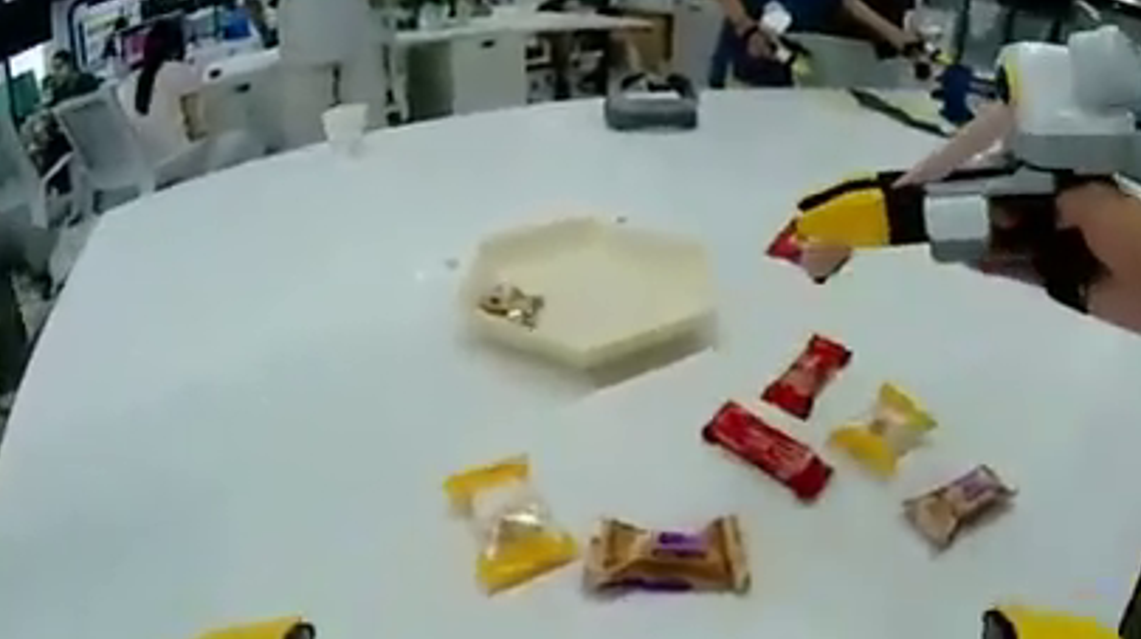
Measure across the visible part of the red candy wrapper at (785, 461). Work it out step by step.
Real size ~ 8.2 cm
Opposite edges: (714, 417), (824, 485)
Size in the image = sqrt((824 - 714)**2 + (485 - 417)**2) = 129 px
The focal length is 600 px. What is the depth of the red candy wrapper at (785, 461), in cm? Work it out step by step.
Depth = focal length * real size / size in the image = 600 * 8.2 / 129 = 38.1 cm
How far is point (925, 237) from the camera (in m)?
0.256
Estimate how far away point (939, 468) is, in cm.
36.2
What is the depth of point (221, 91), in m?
1.897
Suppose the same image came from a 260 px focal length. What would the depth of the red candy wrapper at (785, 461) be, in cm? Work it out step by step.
Depth = focal length * real size / size in the image = 260 * 8.2 / 129 = 16.5 cm
